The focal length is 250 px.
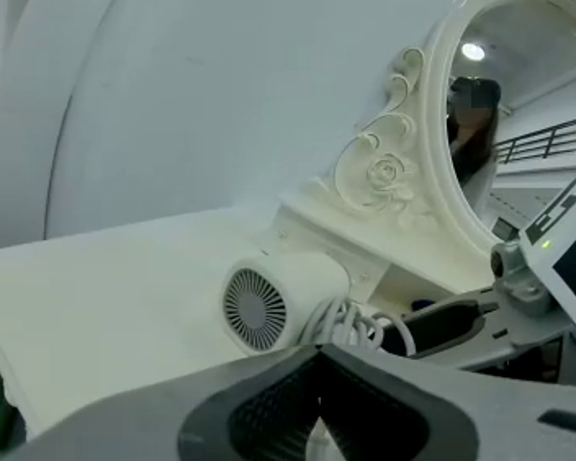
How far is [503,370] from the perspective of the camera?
0.09m

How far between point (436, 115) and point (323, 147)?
20.5 centimetres

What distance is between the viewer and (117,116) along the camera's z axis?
21.78 inches

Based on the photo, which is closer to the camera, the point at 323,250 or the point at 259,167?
the point at 323,250

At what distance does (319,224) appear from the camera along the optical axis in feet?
1.02

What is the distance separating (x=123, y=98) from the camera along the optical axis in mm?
540

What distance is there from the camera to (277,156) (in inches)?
18.10

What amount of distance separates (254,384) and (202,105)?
1.802 ft

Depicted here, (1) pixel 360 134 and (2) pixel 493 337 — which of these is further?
(1) pixel 360 134

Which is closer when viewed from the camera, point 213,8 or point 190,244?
point 190,244

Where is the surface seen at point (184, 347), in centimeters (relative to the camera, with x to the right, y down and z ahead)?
(-7.6, 8.5, 16.5)

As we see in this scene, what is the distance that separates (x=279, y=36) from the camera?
420mm

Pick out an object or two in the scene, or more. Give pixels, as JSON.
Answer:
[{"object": "dryer", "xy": [279, 304]}]

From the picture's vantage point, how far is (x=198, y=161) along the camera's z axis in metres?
0.51

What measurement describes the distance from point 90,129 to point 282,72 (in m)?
0.58

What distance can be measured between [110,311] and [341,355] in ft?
0.54

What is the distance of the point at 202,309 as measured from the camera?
209 millimetres

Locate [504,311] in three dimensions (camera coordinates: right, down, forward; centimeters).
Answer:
(12.5, 4.9, 11.0)
